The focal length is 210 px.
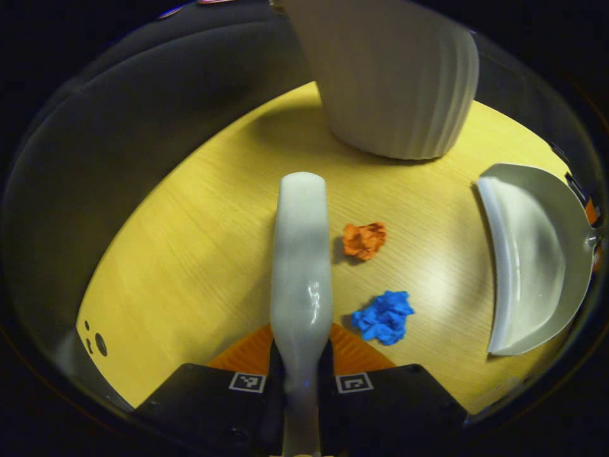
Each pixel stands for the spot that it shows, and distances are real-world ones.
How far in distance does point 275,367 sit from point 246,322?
0.069 meters

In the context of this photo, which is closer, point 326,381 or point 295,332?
point 326,381

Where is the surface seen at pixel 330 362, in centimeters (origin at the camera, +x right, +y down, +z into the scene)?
(1.5, 8.0, 8.5)

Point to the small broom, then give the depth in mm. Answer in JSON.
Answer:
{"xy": [301, 254], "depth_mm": 116}

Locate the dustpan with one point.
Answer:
(533, 260)

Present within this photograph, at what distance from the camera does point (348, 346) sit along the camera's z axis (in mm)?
99

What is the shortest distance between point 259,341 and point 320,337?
39 millimetres

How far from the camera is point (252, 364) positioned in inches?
3.21

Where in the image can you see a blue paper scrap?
(384, 316)

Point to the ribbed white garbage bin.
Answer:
(399,83)

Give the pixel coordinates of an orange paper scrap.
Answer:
(364, 240)

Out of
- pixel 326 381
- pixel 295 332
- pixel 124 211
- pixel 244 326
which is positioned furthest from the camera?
pixel 124 211

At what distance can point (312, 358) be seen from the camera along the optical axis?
0.296 ft

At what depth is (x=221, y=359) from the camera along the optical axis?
0.266 feet

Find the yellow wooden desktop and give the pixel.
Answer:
(197, 254)

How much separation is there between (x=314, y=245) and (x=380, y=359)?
0.282ft

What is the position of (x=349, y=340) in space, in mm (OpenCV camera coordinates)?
(28, 78, 106)

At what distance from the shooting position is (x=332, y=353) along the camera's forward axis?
93mm

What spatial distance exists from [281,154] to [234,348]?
22.1 cm

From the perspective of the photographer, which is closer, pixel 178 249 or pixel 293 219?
pixel 293 219

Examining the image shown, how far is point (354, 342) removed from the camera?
0.340 feet

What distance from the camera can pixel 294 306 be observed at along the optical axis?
102 millimetres

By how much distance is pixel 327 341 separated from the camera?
0.104 m
